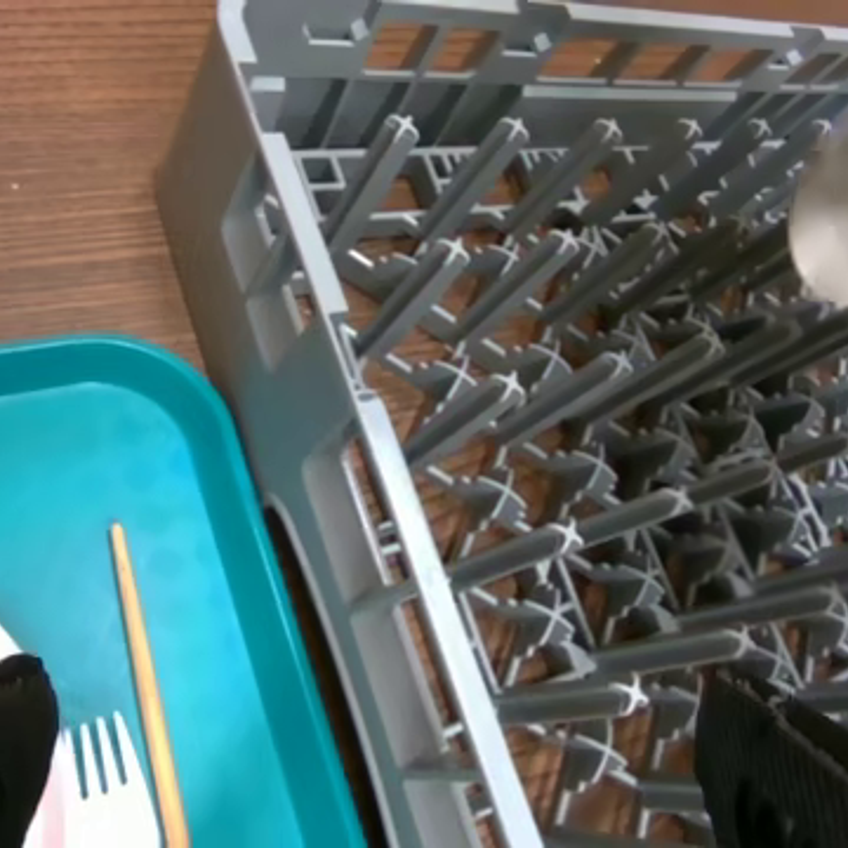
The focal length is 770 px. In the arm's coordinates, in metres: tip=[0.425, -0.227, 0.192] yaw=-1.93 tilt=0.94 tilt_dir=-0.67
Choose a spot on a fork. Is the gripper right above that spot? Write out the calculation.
Fork: pixel (107, 811)
Where the gripper would land: (155, 739)
Gap right in the picture ≈ -0.012 m
Gap up in the picture ≈ -0.022 m
Picture right, in the arm's axes = (cos(yaw), sin(yaw)) = (cos(-1.93), sin(-1.93)) = (-0.352, -0.936)
Picture up, in the arm's axes = (-sin(yaw), cos(yaw)) = (0.936, -0.352)
Move = gap right × picture right + gap up × picture up = -0.012 × (-0.352, -0.936) + (-0.022) × (0.936, -0.352) = (-0.016, 0.019) m
Target = tip + move = (0.425, -0.227) + (-0.016, 0.019) = (0.409, -0.208) m
Length of the move = √((-0.016)² + 0.019²) = 0.025 m
Lined up (within 0.02 m)? 0.025 ≥ 0.02, so no
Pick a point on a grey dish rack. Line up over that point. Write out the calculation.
Grey dish rack: pixel (599, 472)
Where the gripper would land: (155, 739)
Gap right in the picture ≈ 0.170 m
Gap up in the picture ≈ 0.111 m
Picture right, in the arm's axes = (cos(yaw), sin(yaw)) = (cos(-1.93), sin(-1.93)) = (-0.352, -0.936)
Picture up, in the arm's axes = (-sin(yaw), cos(yaw)) = (0.936, -0.352)
Move = gap right × picture right + gap up × picture up = 0.170 × (-0.352, -0.936) + 0.111 × (0.936, -0.352) = (0.044, -0.198) m
Target = tip + move = (0.425, -0.227) + (0.044, -0.198) = (0.469, -0.425) m
Length of the move = √(0.044² + (-0.198)²) = 0.203 m
Lined up to begin with (within 0.02 m)? 0.203 ≥ 0.02, so no
